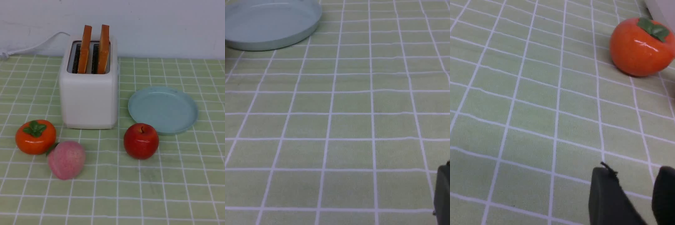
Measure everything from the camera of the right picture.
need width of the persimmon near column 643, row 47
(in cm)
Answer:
8.1 cm.
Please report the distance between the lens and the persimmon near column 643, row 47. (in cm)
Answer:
33.6 cm.
